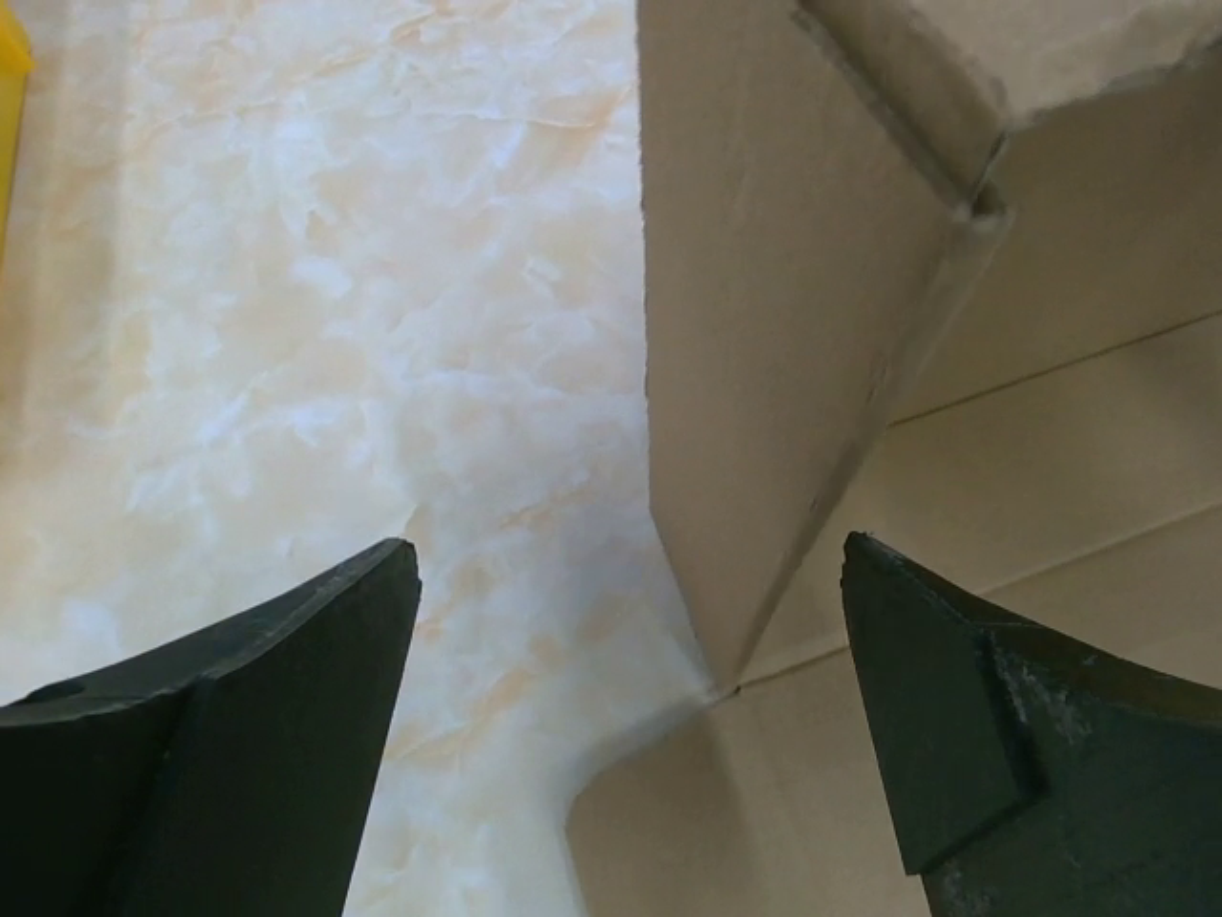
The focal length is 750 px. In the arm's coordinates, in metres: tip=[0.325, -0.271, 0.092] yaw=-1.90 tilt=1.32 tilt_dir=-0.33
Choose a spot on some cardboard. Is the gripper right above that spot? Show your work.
Cardboard: pixel (936, 214)
Spot straight below the gripper: (627, 637)
Offset right in the picture ≈ 0.022 m
Offset up in the picture ≈ -0.011 m, after correcting for the viewing angle (in raw pixels, the point is above the landing spot)
Picture right, in the arm's axes = (cos(yaw), sin(yaw)) = (cos(-1.90), sin(-1.90)) = (-0.323, -0.946)
Picture up, in the arm's axes = (-sin(yaw), cos(yaw)) = (0.946, -0.323)
Move = offset right * picture right + offset up * picture up = 0.022 * (-0.323, -0.946) + (-0.011) * (0.946, -0.323) = (-0.018, -0.017) m
Goal = tip + move = (0.325, -0.271) + (-0.018, -0.017) = (0.307, -0.288) m
Length of the move = sqrt((-0.018)^2 + (-0.017)^2) = 0.025 m
Lined up (within 0.02 m)? 0.025 >= 0.02, so no
